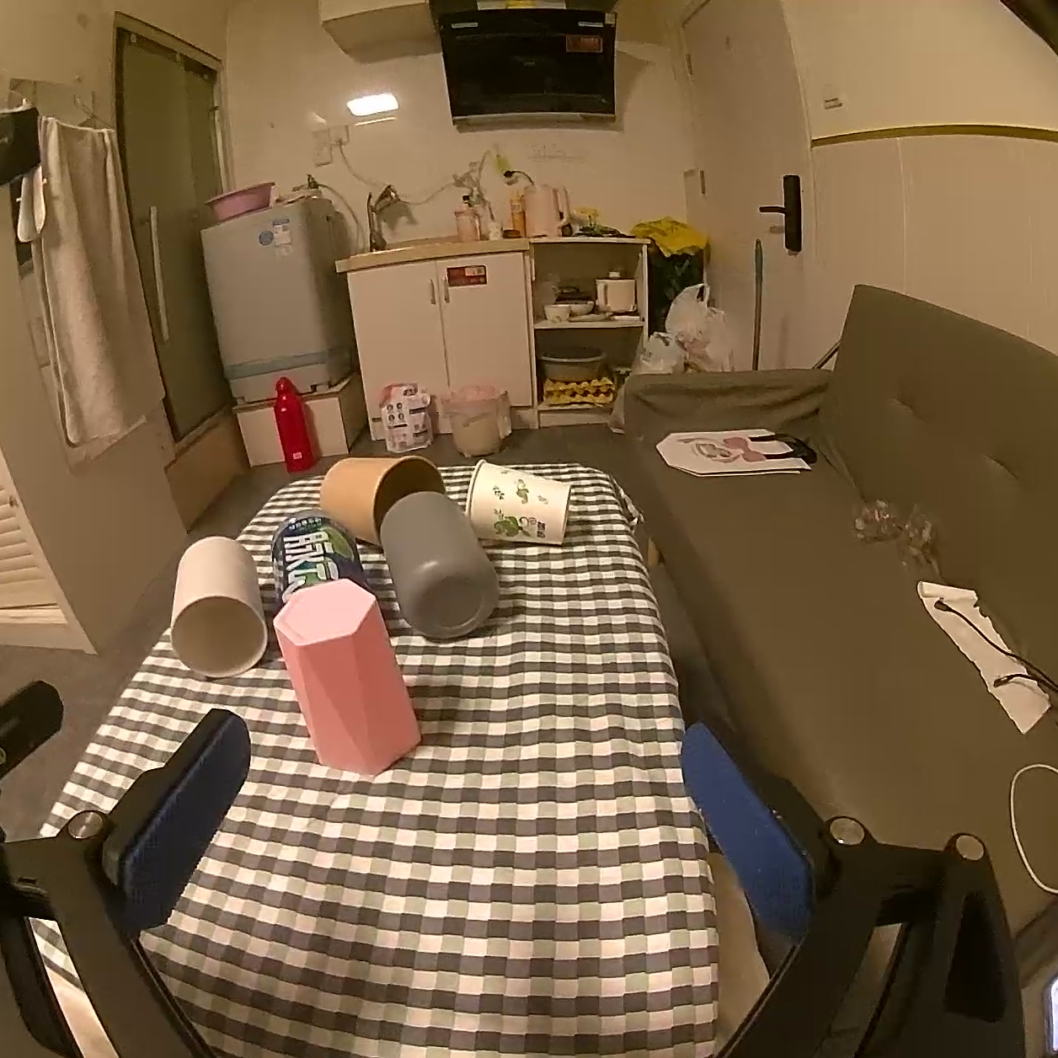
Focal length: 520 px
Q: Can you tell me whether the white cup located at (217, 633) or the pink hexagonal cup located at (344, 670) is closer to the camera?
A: Looking at the white cup located at (217, 633) and the pink hexagonal cup located at (344, 670), what sits nearer the lens is the pink hexagonal cup.
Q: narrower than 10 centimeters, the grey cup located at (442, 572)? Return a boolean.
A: True
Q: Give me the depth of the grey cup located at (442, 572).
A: The estimated depth of the grey cup located at (442, 572) from the camera is 0.331 meters.
